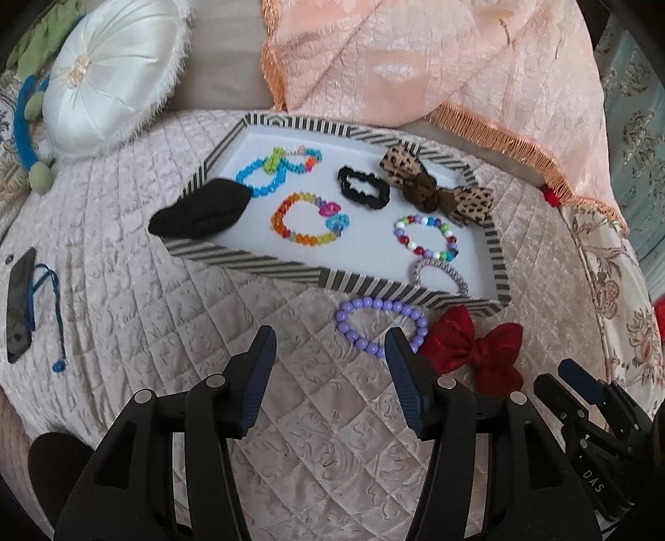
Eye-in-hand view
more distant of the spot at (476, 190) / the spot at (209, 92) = The spot at (209, 92)
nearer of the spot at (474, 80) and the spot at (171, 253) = The spot at (171, 253)
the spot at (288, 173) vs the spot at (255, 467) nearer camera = The spot at (255, 467)
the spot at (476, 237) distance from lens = 0.271 metres
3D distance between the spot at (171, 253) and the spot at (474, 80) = 0.495 metres
